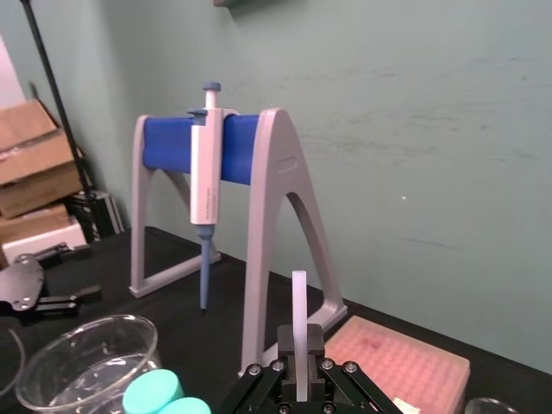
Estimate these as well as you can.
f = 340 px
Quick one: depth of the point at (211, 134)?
Roughly 34.2 cm.
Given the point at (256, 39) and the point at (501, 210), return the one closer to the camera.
The point at (501, 210).
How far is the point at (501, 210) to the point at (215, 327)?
Roughly 49.0 cm.
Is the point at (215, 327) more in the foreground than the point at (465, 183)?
Yes.
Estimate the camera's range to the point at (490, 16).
Roughly 48.4 cm.
